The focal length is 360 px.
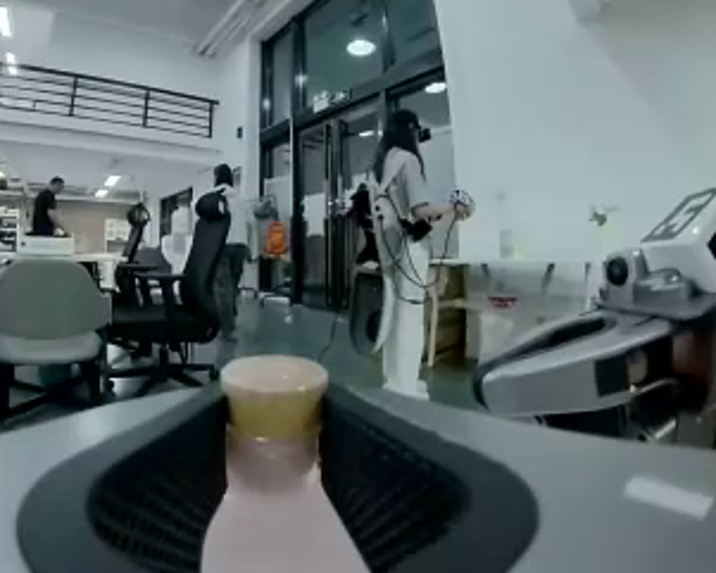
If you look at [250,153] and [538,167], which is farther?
[250,153]

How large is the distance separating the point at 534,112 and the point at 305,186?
3278 mm

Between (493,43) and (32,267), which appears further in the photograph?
(493,43)

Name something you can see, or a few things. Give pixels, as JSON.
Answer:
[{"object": "tan cap", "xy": [274, 391]}]

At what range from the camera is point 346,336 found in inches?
136.77

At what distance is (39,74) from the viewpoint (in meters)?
3.439

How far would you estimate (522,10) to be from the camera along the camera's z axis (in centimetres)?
228.0

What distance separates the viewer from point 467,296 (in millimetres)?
2711

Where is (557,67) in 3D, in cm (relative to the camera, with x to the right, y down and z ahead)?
(153.0, -149.9, 222.5)

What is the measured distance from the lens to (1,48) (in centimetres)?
326.7

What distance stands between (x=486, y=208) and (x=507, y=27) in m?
1.484

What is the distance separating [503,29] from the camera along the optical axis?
2.424 meters

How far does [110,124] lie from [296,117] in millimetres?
2813

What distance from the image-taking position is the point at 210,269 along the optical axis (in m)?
1.709

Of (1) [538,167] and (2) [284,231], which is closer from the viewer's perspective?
(1) [538,167]

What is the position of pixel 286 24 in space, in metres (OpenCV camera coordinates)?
(-1.005, -4.182, 4.708)

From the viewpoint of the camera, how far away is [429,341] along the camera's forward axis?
104.02 inches

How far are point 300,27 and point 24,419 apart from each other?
5846 mm
